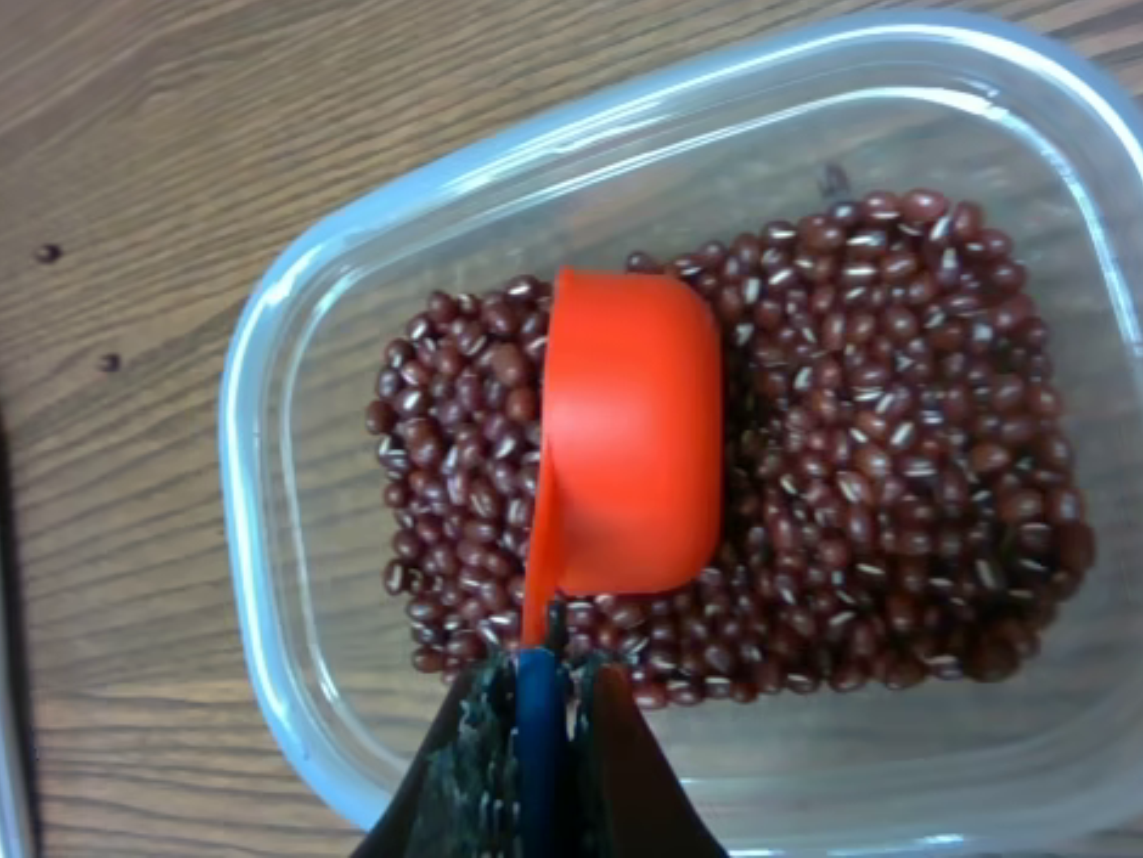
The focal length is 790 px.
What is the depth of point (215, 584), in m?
0.25
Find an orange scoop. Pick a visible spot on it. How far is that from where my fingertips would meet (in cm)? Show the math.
Where the fingertips would meet: at (566, 706), depth ≈ 9.5 cm
Orange scoop: at (626, 521), depth ≈ 13.4 cm
Ahead = object depth - fingertip depth = 13.4 - 9.5 = 3.9 cm
Right of the fingertips ≈ 1.0 cm
Down from the fingertips ≈ -1.7 cm
Total distance = sqrt(ahead^2 + right^2 + down^2) = sqrt(3.9^2 + 1.0^2 + (-1.7)^2) = 4.4 cm
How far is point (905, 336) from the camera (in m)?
0.15
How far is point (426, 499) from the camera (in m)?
0.17
